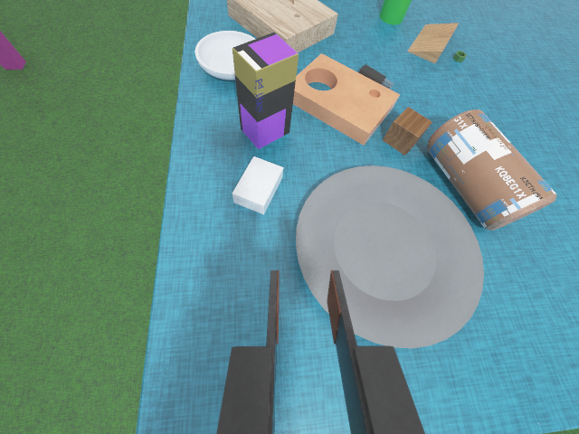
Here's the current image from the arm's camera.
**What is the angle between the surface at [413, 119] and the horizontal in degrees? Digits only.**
0

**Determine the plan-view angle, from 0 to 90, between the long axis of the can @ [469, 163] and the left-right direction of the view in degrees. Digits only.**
68

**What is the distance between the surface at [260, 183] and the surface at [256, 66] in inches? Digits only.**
4

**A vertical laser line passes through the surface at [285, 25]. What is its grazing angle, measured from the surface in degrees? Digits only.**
90

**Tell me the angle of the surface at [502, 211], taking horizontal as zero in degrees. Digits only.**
67

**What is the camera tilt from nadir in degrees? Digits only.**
26

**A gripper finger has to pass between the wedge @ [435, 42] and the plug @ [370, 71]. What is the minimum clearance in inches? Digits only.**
4

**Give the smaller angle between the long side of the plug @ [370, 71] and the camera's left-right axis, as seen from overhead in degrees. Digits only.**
41

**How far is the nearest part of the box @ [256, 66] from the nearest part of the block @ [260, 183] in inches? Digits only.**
1

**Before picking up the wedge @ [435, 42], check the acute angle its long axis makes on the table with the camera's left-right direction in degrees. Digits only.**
59

